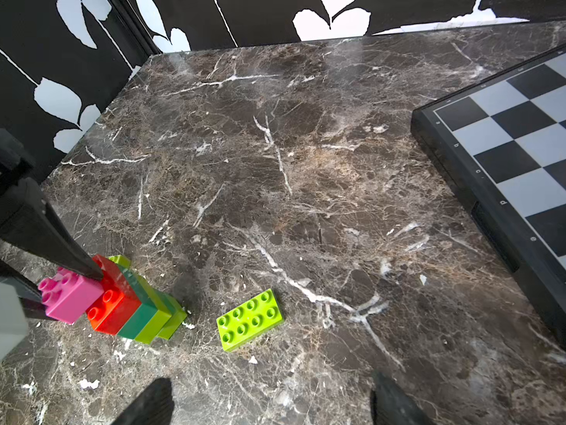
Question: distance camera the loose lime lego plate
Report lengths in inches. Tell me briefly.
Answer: Maybe 9.9 inches.

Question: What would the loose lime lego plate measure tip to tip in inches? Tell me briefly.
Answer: Approximately 2.5 inches.

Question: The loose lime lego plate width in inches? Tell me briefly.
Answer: 1.3 inches or so.

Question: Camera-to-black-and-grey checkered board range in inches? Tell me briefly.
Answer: Looks like 7.7 inches.

